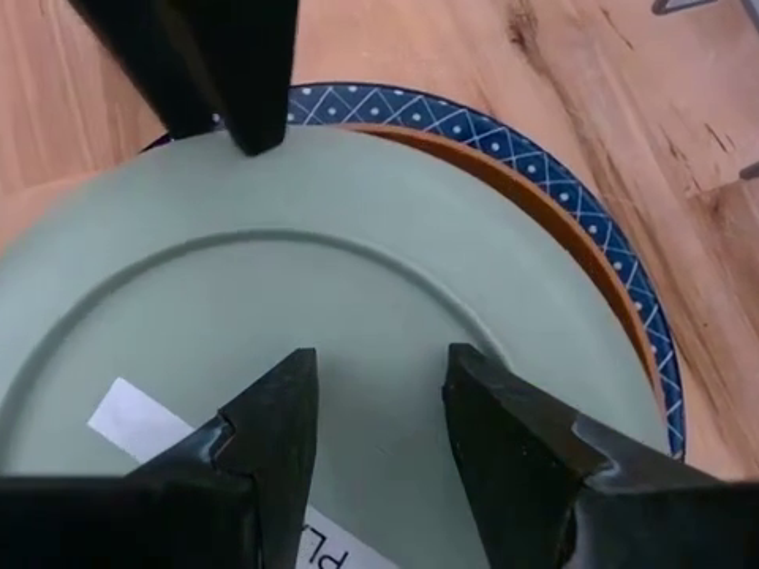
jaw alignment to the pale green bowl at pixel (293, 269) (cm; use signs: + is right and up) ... -2.1, 1.9
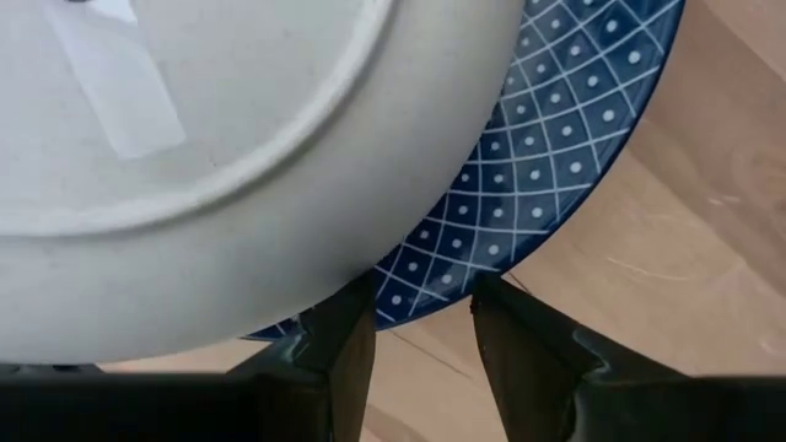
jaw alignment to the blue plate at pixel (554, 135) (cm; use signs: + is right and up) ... 3.4, 3.9
